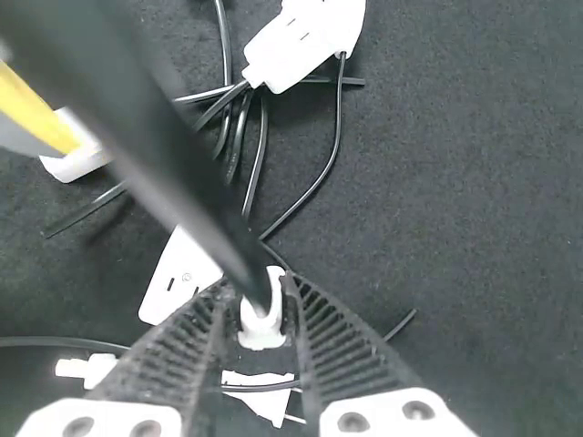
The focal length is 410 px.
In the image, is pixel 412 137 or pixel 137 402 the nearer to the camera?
pixel 137 402

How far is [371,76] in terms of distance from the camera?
24.4 centimetres

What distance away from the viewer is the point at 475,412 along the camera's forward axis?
0.21 meters

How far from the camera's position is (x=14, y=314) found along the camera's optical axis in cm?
19.8

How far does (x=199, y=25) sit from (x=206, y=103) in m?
0.05

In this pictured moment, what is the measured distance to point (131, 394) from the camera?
0.259 ft

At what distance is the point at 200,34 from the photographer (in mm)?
236

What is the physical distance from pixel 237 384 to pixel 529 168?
205 millimetres

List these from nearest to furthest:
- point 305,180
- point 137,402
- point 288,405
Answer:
1. point 137,402
2. point 288,405
3. point 305,180

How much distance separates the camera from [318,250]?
22.1 cm

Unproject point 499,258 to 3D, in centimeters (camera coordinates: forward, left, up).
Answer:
(23.2, -11.9, -2.5)

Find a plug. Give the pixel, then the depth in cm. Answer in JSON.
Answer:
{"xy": [264, 327], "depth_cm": 11.9}

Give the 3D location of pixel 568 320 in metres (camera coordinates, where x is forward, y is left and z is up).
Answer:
(0.230, -0.157, -0.060)

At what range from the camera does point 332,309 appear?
105 mm

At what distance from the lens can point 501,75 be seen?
25.5cm

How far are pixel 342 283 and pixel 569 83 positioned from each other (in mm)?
195

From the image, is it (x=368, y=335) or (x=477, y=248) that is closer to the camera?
(x=368, y=335)

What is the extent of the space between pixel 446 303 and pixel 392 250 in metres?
0.04
